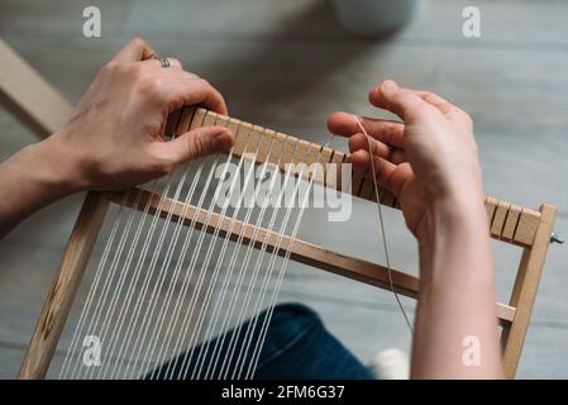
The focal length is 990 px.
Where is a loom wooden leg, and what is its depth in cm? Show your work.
Position in the image: (63, 287)
Edges: (29, 377), (100, 194)
Apparent size = √((100 - 29)² + (377 - 194)²) = 196 px
Actual size ≈ 20.0 cm
Depth = focal length · actual size / apparent size = 990 · 20.0 / 196 = 101.0 cm
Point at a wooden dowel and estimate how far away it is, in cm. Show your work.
Position in the image: (285, 243)
Edges: (106, 194), (512, 319)
Apparent size = √((512 - 106)² + (319 - 194)²) = 425 px
Actual size ≈ 42.2 cm
Depth = focal length · actual size / apparent size = 990 · 42.2 / 425 = 98.3 cm
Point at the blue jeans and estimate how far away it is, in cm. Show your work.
Position in the image: (284, 349)
Edges: (157, 370), (347, 349)
Apparent size = √((347 - 157)² + (370 - 349)²) = 191 px
Actual size ≈ 20.1 cm
Depth = focal length · actual size / apparent size = 990 · 20.1 / 191 = 104.2 cm
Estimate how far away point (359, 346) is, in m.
1.38
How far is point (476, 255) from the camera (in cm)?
88.1
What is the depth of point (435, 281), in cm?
89.0
